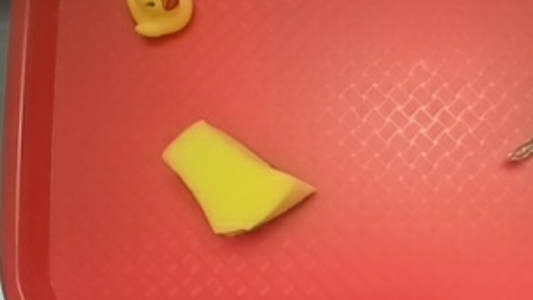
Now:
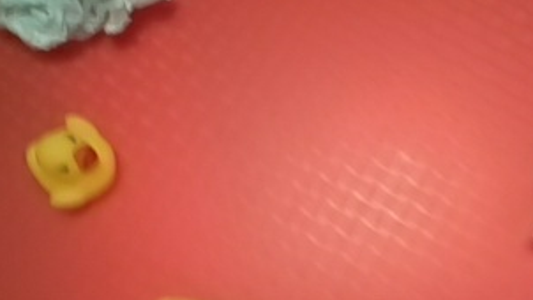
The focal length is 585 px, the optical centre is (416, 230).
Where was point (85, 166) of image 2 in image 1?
[168, 7]
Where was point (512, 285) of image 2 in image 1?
[480, 191]
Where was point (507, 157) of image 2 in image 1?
[508, 86]
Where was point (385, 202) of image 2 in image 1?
[396, 95]
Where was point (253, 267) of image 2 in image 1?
[276, 119]
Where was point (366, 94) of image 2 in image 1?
[405, 3]
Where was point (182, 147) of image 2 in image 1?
[247, 11]
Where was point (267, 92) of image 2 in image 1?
out of view
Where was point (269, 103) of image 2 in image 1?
out of view
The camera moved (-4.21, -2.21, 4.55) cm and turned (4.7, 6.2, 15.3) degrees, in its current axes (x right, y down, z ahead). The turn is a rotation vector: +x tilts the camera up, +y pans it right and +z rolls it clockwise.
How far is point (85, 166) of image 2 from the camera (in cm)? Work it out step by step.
Match in image 1: (168, 7)
Lens distortion: too large to triangulate
Estimated depth ≈ 22.6 cm
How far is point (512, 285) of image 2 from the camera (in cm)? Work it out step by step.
Match in image 1: (480, 191)
Lens distortion: small
Corrected for the turn = (480, 191) rotated by (-4.7, -6.2, -15.3) degrees = (411, 232)
Parallax in x = 411 - 512 = -101 px
Pixels from centre = 411 - 416 = -5 px
Depth = (focal length · move right - pixels from centre · move ahead) / parallax = (585 · (-4.21) - (-5) · 4.55) / (-101) = (-2462.85 - (-22.75)) / (-101) = -2440.1 / (-101) = 24.2 cm
